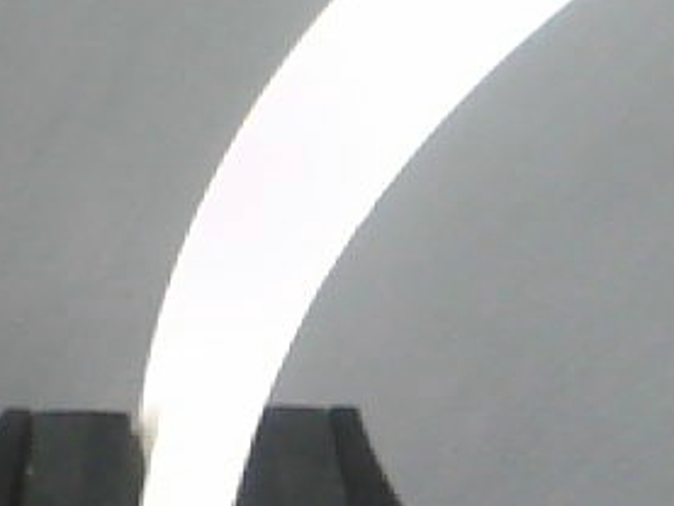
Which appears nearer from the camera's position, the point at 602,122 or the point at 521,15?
the point at 521,15

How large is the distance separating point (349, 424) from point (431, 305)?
0.23m

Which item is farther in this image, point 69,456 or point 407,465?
point 407,465

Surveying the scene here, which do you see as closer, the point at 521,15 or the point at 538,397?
the point at 521,15

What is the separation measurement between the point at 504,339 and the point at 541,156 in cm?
5.3

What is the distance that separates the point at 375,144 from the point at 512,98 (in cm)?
25.6

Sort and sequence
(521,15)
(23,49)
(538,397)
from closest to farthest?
(521,15)
(23,49)
(538,397)

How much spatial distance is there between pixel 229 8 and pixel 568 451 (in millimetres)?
148

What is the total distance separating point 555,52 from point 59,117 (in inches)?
5.65

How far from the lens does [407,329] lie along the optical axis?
1.071ft

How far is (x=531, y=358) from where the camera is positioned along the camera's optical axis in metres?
0.34

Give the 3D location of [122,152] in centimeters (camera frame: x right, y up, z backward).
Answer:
(-5.6, 2.6, -31.3)

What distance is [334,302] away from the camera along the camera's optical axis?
0.32m

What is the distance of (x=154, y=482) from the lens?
0.10 m

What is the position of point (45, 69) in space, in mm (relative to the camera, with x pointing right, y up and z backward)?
(-77, 49, -311)

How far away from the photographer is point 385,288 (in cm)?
32.7

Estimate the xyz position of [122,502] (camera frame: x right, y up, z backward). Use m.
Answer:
(-0.017, -0.020, -0.095)

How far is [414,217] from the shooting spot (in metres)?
0.33

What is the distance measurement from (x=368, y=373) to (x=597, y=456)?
0.210 ft

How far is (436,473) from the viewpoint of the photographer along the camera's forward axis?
1.057ft

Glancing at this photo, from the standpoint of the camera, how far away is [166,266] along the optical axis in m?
0.31

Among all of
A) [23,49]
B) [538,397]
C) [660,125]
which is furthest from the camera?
[660,125]

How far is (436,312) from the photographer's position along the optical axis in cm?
33.0
